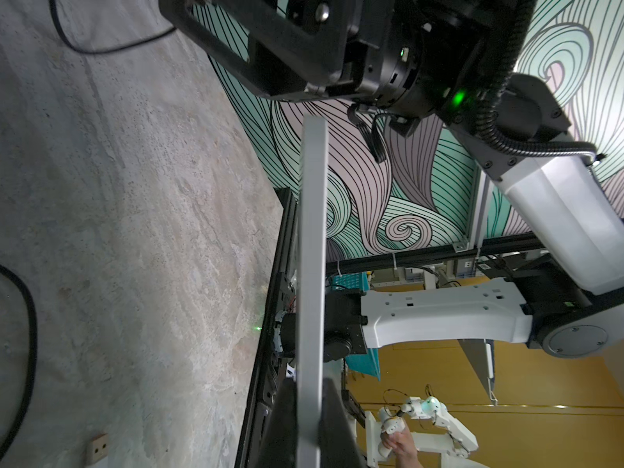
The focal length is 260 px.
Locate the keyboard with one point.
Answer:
(311, 263)

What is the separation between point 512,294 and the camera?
0.347 metres

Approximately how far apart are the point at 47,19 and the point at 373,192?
0.554 metres

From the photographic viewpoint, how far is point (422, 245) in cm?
74.2

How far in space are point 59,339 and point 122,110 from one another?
17.3cm

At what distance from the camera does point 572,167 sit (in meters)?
0.225

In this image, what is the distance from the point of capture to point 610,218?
0.813 ft

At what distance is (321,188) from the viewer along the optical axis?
0.074 metres

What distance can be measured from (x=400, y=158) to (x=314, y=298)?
0.543m

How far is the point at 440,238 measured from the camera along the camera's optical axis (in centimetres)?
72.1

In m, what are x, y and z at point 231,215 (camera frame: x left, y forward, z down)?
(0.113, 0.365, -0.024)

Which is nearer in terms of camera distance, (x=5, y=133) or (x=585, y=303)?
(x=5, y=133)

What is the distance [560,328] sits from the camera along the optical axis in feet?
0.992

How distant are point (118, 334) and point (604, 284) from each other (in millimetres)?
459

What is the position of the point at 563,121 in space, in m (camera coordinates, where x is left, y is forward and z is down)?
(-0.192, 0.209, -0.080)

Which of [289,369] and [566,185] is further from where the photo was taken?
[289,369]

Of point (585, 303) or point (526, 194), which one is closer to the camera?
point (526, 194)

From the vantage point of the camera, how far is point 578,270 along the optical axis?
0.279m
